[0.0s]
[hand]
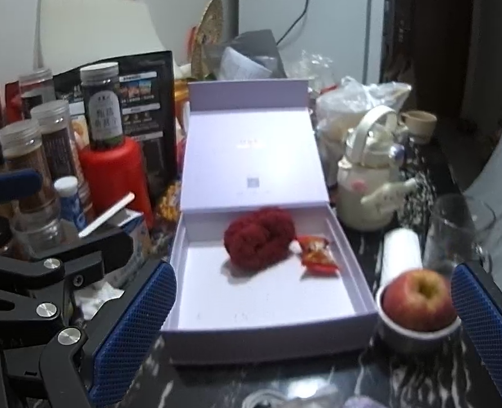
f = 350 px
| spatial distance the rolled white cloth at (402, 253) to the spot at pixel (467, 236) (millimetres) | 108 |
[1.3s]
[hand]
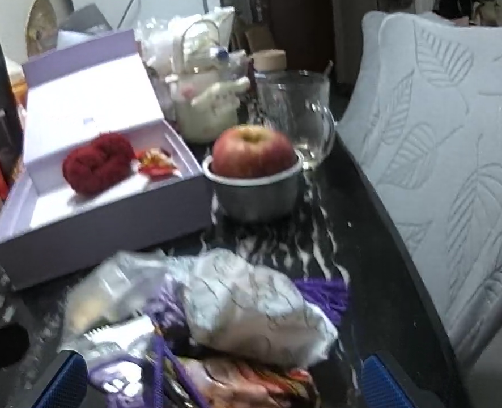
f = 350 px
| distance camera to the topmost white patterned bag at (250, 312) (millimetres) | 163 |
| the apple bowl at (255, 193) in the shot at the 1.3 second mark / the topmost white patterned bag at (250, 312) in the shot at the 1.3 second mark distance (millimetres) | 154 |
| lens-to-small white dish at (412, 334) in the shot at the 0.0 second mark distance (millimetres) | 292 |
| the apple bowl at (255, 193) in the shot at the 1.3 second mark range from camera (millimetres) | 304 |
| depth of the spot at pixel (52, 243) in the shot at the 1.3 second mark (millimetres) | 286 |
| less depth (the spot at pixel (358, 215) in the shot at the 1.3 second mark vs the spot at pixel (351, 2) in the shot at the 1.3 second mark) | spot at pixel (358, 215) in the shot at the 1.3 second mark |
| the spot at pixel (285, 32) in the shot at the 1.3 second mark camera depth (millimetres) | 3561 |
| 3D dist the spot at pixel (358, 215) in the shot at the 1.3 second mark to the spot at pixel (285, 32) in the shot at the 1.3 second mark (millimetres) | 3772 |
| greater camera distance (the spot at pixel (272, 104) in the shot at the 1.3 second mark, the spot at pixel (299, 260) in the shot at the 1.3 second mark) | spot at pixel (272, 104) in the shot at the 1.3 second mark |
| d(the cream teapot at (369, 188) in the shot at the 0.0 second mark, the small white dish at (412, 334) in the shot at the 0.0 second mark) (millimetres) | 240 |
